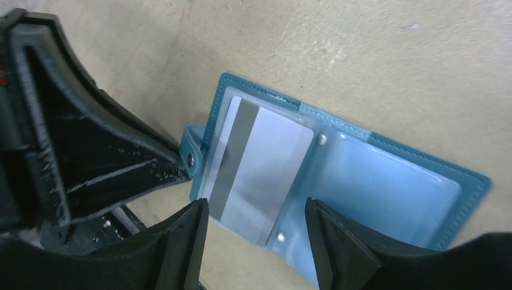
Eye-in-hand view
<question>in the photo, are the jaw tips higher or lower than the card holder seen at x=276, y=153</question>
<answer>In the photo, the jaw tips appear lower than the card holder seen at x=276, y=153.</answer>
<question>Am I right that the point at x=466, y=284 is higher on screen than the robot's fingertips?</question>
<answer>No.</answer>
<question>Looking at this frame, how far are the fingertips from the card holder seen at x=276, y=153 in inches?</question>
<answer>About 1.4 inches from the card holder.</answer>
